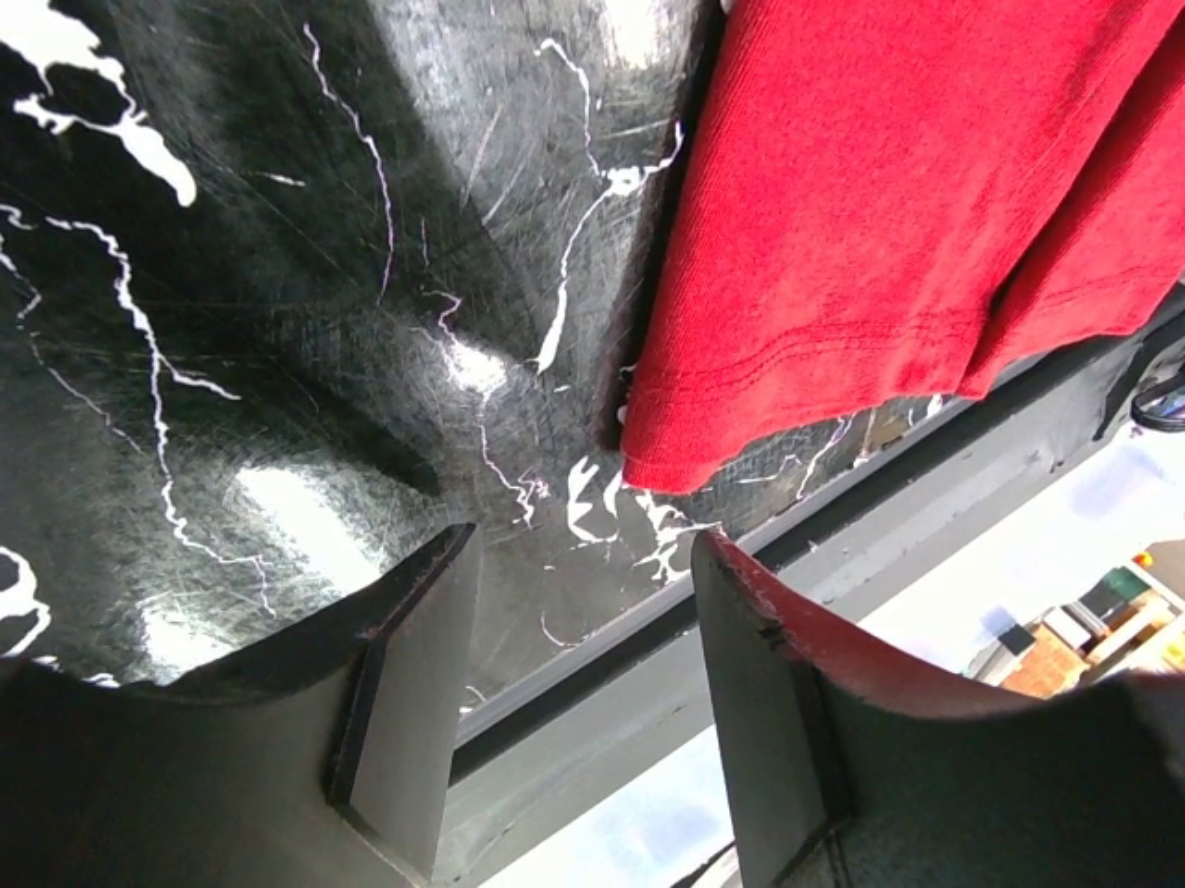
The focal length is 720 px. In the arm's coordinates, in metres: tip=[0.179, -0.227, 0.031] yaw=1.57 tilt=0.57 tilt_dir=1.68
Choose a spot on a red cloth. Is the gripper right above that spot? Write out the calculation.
Red cloth: at (935, 189)
Where the gripper would land: (533, 474)
Gap right in the picture ≈ 0.100 m
Gap up in the picture ≈ 0.046 m
Picture right, in the arm's axes = (cos(yaw), sin(yaw)) = (cos(1.57), sin(1.57)) = (0.001, 1.000)
Picture up, in the arm's axes = (-sin(yaw), cos(yaw)) = (-1.000, 0.001)
Move = gap right × picture right + gap up × picture up = 0.100 × (0.001, 1.000) + 0.046 × (-1.000, 0.001) = (-0.046, 0.100) m
Goal = tip + move = (0.179, -0.227) + (-0.046, 0.100) = (0.133, -0.127) m
Length of the move = √((-0.046)² + 0.100²) = 0.110 m
Lined up (within 0.02 m)? 0.110 ≥ 0.02, so no
